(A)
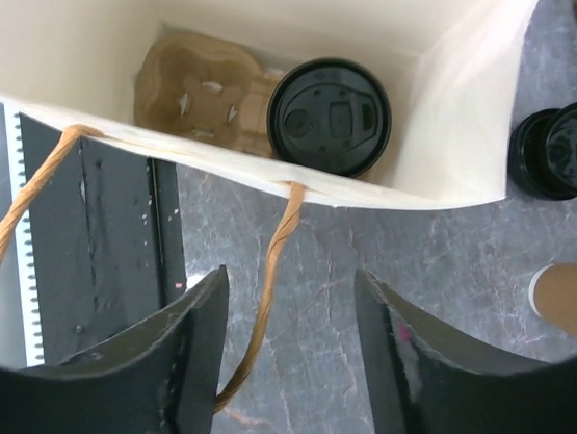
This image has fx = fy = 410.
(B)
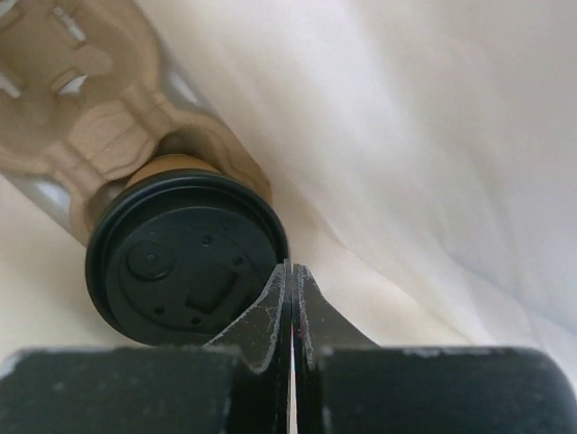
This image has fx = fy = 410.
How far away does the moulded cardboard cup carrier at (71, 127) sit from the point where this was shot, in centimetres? 24.4
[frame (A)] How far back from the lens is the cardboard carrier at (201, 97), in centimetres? 39.3
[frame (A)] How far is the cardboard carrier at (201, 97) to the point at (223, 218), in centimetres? 11.8
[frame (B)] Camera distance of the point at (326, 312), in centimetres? 10.3
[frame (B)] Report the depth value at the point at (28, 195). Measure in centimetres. 24.6
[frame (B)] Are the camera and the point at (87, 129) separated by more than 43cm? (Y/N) N
